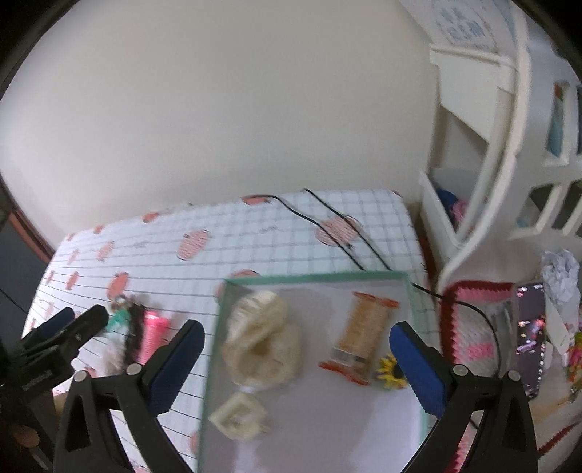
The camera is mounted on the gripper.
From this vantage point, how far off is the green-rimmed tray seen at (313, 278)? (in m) 0.272 meters.
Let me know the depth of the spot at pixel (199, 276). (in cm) Close to 33.7 centimeters.
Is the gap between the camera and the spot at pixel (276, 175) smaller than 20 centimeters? No
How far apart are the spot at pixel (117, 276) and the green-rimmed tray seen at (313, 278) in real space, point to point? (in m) It comes to 0.424 meters.
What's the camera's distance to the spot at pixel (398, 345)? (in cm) It's 9.0 centimeters away.
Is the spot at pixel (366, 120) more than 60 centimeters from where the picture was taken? No
